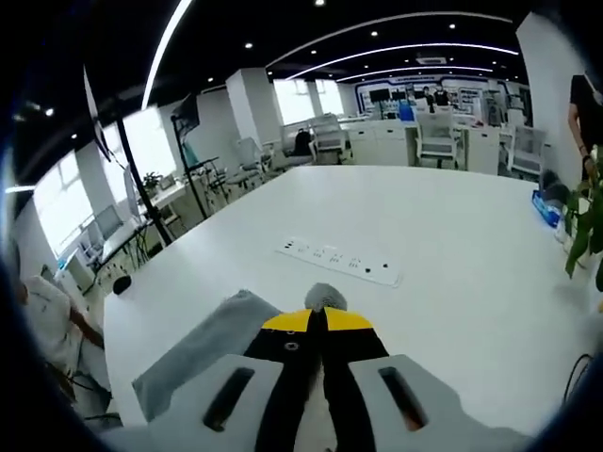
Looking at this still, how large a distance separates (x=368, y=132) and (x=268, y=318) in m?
2.57

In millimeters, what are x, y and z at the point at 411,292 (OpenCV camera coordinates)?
(156, 115, 270)

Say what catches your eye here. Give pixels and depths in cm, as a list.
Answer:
- white table (453,235): 34.3 cm

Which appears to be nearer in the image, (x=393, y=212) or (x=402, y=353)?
(x=402, y=353)

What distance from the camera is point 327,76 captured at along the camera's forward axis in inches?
221.31

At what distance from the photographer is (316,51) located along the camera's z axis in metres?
3.61

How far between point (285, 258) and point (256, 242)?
12.5 cm

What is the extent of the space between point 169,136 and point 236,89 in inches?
75.02

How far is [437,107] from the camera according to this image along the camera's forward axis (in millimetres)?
2127

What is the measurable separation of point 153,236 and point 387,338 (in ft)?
8.76

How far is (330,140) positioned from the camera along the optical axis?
8.747 ft

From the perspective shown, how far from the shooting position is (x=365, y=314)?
26.1 cm

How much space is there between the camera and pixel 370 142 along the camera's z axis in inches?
94.78

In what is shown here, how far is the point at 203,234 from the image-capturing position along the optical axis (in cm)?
63.7

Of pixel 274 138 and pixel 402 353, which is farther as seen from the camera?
pixel 274 138

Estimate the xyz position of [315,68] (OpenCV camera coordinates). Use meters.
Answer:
(0.099, -4.354, 4.532)

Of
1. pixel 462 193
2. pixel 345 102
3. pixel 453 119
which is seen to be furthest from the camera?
pixel 345 102

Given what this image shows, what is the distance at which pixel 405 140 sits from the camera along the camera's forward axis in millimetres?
2100
